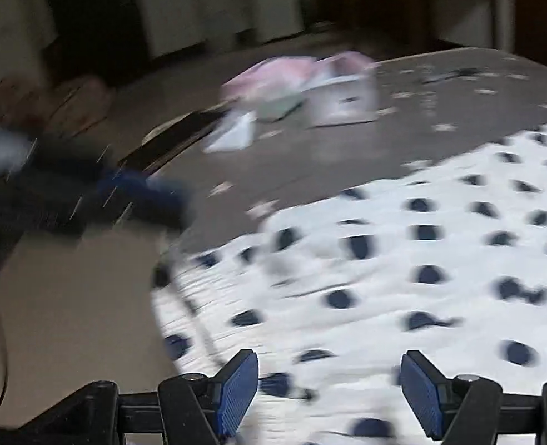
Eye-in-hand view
[request] camera distance: the point at (490,285) less than the point at (542,5)? Yes or no?
[reply] yes
[request] Nearer to camera: the point at (218,191), or the point at (74,29)?
[reply] the point at (218,191)
[request] Seen from the camera, which is farther off, the point at (473,340) or the point at (546,85)?
[reply] the point at (546,85)
[request] What depth does the camera see the point at (193,93) at?
[reply] 3143 millimetres
[request] How much is the distance from the point at (490,285) to the point at (542,5)?
[reply] 2603 millimetres
[request] In three-dimensional space, how far apart are the point at (74,29) and the point at (473,340)?
[reply] 4835 millimetres
